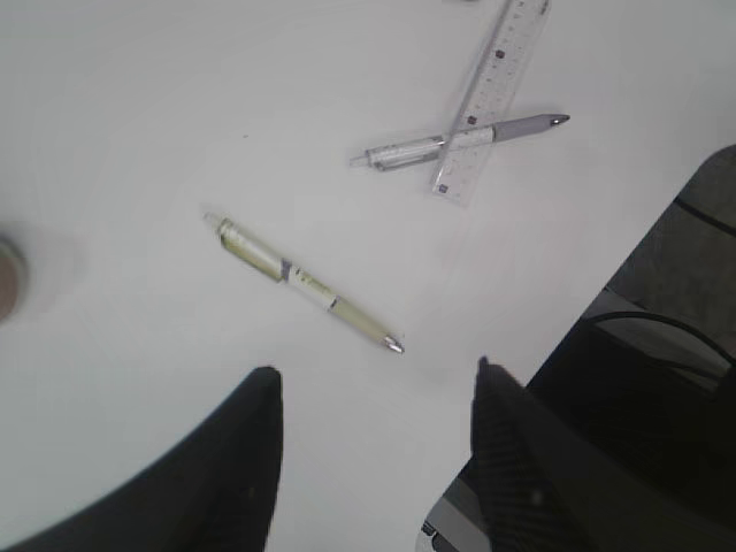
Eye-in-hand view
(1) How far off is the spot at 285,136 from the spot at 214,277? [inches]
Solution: 3.9 inches
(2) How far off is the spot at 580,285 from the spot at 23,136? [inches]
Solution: 14.2 inches
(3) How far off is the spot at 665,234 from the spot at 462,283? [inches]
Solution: 45.3 inches
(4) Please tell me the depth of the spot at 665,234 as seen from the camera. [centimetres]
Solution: 133.0 centimetres
